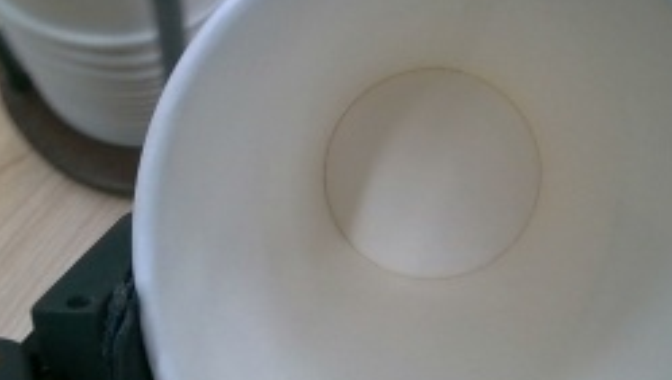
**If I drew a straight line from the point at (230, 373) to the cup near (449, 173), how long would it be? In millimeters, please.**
69 mm.

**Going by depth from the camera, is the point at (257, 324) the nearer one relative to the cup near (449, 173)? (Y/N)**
Y.

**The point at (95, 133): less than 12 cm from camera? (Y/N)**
N.

